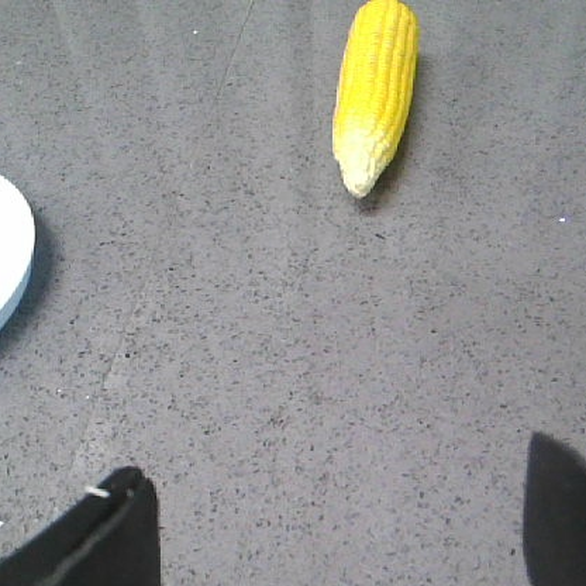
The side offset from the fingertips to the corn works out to 2.6 cm to the right.
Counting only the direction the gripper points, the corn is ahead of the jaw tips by 37.6 cm.
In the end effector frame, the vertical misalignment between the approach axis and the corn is 8.0 cm up.
